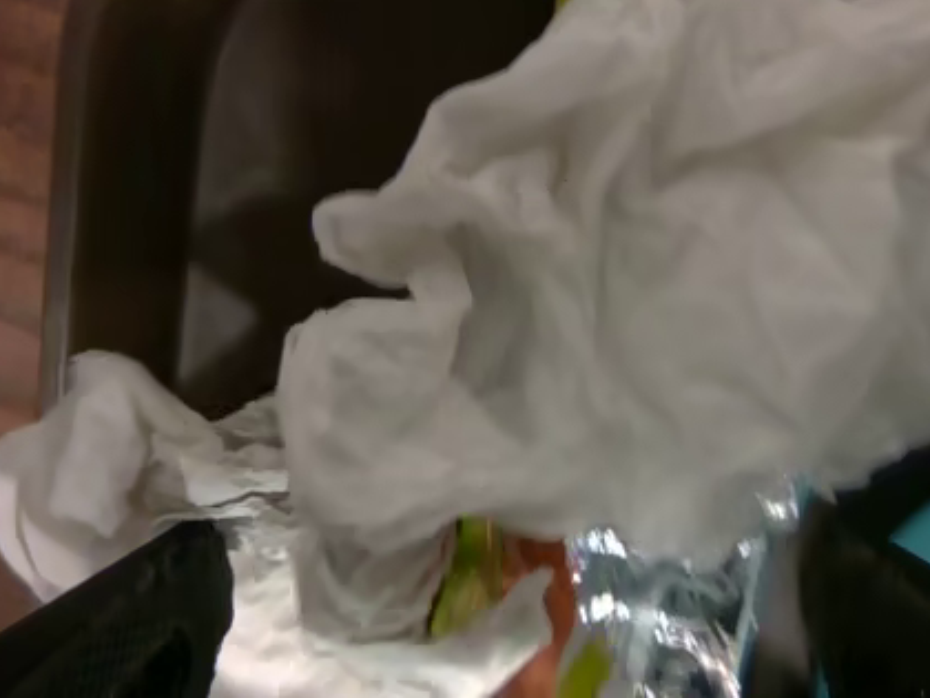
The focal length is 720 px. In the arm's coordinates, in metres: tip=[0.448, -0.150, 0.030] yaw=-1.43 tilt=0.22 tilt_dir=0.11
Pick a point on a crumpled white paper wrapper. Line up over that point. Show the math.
Crumpled white paper wrapper: at (683, 280)
Going straight down, the gripper lands at: (500, 553)
Offset right in the picture ≈ 0.020 m
Offset up in the picture ≈ 0.037 m
Picture right, in the arm's axes = (cos(yaw), sin(yaw)) = (cos(-1.43), sin(-1.43)) = (0.140, -0.990)
Picture up, in the arm's axes = (-sin(yaw), cos(yaw)) = (0.990, 0.140)
Move = offset right · picture right + offset up · picture up = 0.020 · (0.140, -0.990) + 0.037 · (0.990, 0.140) = (0.039, -0.015) m
Target = tip + move = (0.448, -0.150) + (0.039, -0.015) = (0.487, -0.165) m
Length of the move = √(0.039² + (-0.015)²) = 0.042 m
Already lined up (within 0.02 m)? 0.042 ≥ 0.02, so no
